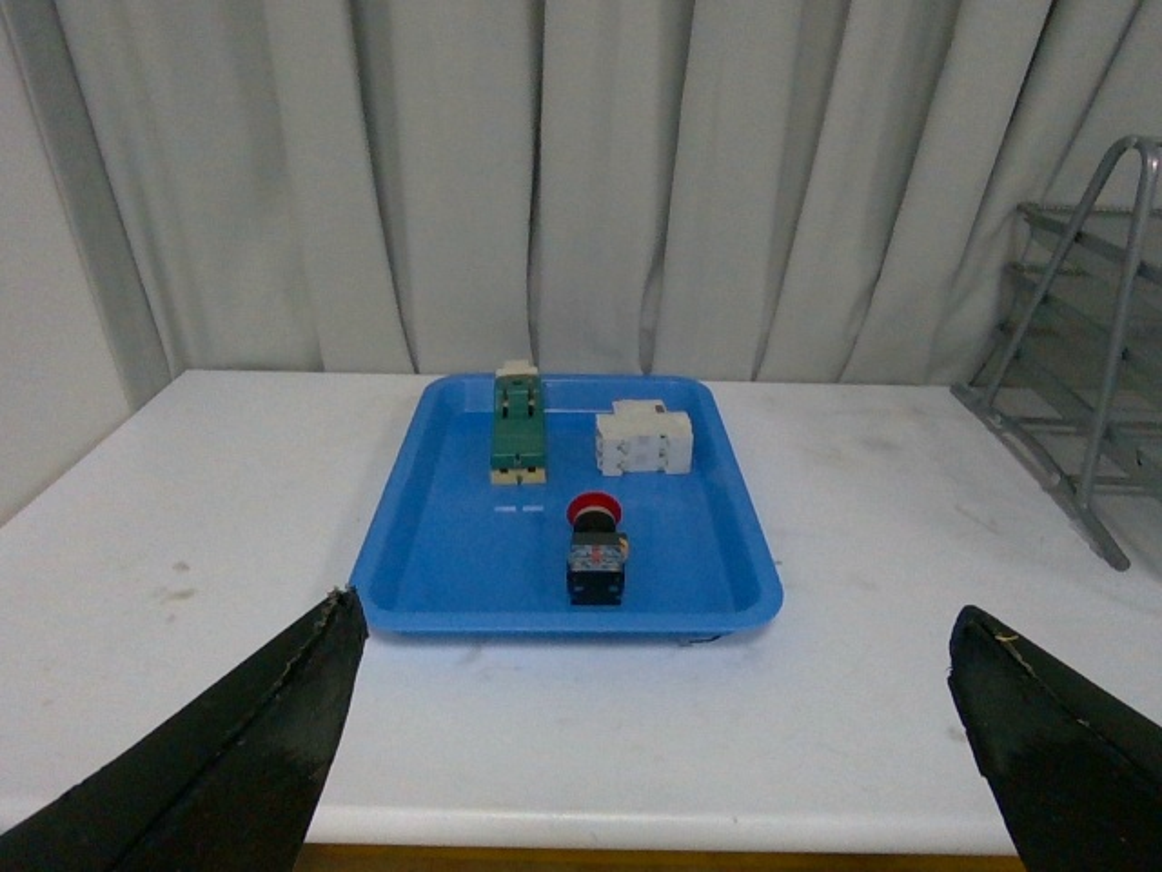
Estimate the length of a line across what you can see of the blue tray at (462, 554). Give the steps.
Actual size ≈ 26.5 cm
Edges: (379, 502), (753, 508)
Size in the image = sqrt((753 - 379)^2 + (508 - 502)^2) = 374 px
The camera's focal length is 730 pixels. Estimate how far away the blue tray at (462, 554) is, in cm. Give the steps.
Distance from the camera = focal length * actual size / size in the image = 730 * 26.5 / 374 = 51.7 cm
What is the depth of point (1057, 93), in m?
0.59
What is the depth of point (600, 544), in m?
0.48
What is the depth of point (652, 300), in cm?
70.7
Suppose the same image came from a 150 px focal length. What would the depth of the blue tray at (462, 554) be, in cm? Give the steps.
Distance from the camera = focal length * actual size / size in the image = 150 * 26.5 / 374 = 10.6 cm
